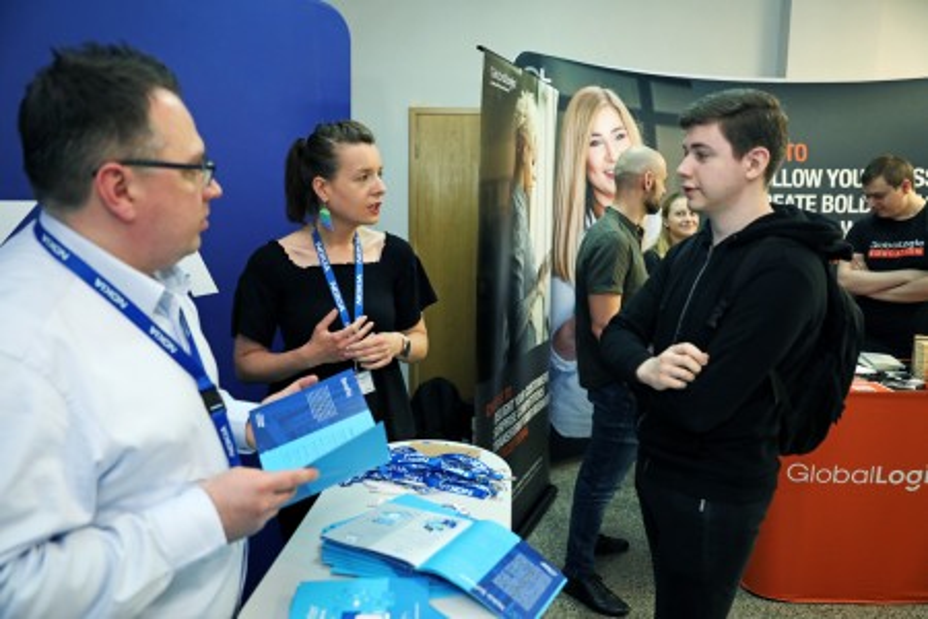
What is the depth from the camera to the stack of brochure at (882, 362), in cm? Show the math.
Edge pixels: (858, 360), (905, 366)
Physical span across the view ~ 19.9 cm
Apparent span = sqrt((905 - 858)**2 + (366 - 360)**2) = 47 px
Focal length ~ 660 px
Distance = focal length * physical span / apparent span = 660 * 19.9 / 47 = 279.4 cm
